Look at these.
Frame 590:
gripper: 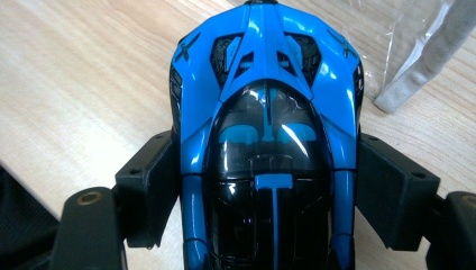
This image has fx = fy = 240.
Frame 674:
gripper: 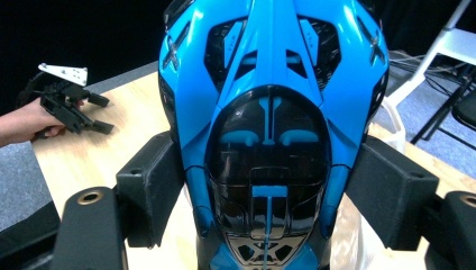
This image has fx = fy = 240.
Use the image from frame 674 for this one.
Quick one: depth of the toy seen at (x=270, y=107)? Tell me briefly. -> The toy seen at (x=270, y=107) sits 0.071 metres from the camera.
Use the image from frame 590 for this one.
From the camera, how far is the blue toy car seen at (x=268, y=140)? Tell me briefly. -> The blue toy car seen at (x=268, y=140) is at a depth of 0.076 metres.
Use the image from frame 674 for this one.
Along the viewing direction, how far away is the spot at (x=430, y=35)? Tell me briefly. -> The spot at (x=430, y=35) appears at a camera distance of 1.854 metres.
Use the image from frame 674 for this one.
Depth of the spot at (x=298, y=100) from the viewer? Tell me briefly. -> Measured from the camera, the spot at (x=298, y=100) is 0.071 metres away.
